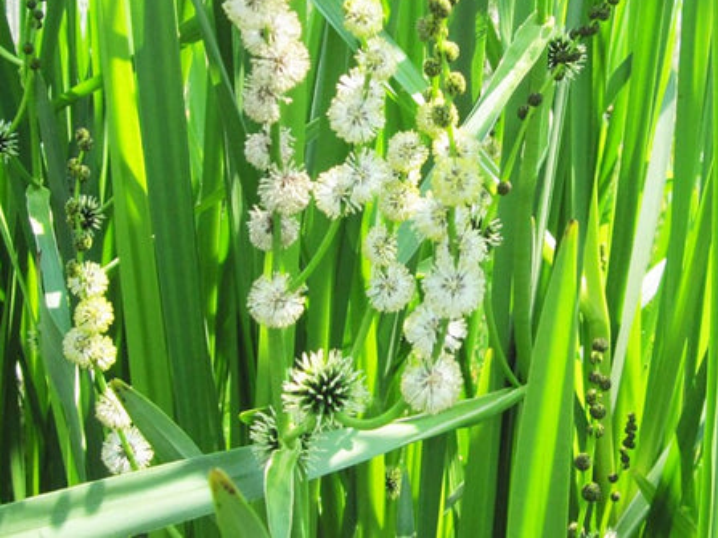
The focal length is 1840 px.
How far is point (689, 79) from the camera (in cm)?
68.2
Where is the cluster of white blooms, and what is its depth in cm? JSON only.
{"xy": [261, 2], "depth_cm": 48.1}
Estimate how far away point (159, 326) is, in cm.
60.5
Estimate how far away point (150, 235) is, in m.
0.603
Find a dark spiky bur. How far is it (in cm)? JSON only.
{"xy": [323, 389], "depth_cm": 50.9}
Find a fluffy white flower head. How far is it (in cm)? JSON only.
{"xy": [432, 383], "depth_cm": 49.2}
